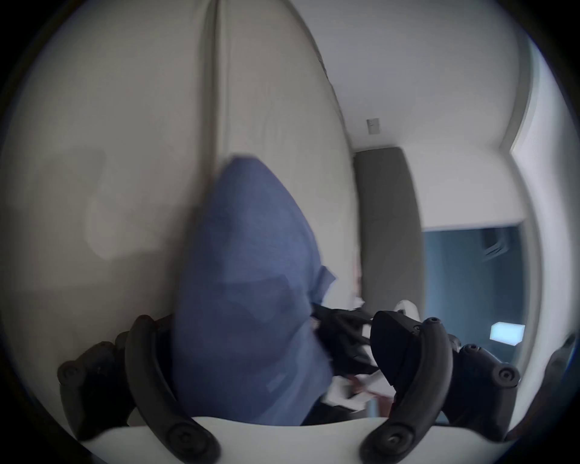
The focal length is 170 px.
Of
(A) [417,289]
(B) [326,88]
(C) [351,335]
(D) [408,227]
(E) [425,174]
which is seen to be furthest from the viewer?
(E) [425,174]

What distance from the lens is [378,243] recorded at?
1118mm

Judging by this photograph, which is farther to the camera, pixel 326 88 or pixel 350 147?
pixel 350 147

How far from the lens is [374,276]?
105.4cm

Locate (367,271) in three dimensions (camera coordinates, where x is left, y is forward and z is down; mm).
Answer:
(-527, 1088, 265)

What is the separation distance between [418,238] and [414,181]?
0.519 meters

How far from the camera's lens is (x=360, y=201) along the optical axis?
1.289 m

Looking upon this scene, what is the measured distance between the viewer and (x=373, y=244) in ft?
3.711

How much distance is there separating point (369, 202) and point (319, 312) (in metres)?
1.256

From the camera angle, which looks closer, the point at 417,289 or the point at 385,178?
the point at 417,289

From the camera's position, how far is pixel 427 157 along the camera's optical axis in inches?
46.41

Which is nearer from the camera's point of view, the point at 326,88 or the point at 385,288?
the point at 326,88

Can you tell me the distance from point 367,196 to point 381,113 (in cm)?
73.1

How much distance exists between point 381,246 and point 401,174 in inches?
26.09

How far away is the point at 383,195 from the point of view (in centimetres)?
121.7

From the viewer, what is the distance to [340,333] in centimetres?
17.4

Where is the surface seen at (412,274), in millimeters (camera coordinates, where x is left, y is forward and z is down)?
(-822, 946, 278)

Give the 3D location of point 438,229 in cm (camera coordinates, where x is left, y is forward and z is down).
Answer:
(-115.2, 101.8, -2.7)

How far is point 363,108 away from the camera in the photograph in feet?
3.500

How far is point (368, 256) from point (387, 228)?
25.2 centimetres

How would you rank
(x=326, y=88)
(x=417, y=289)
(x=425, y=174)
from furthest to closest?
(x=425, y=174)
(x=417, y=289)
(x=326, y=88)

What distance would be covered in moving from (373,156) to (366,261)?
97.9 centimetres

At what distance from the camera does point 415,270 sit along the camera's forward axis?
944 mm
